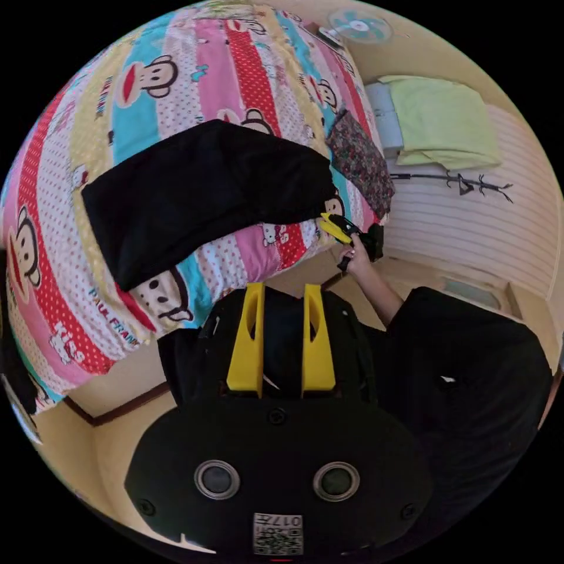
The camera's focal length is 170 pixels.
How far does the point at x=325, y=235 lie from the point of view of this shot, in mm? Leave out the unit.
546

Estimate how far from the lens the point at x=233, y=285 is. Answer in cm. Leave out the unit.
40.4

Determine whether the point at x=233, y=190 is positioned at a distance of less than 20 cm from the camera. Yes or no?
No.

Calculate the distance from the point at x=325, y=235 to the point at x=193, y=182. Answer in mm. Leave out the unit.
435

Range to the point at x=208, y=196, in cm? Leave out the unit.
26.2

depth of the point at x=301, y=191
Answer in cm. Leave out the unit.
37.9

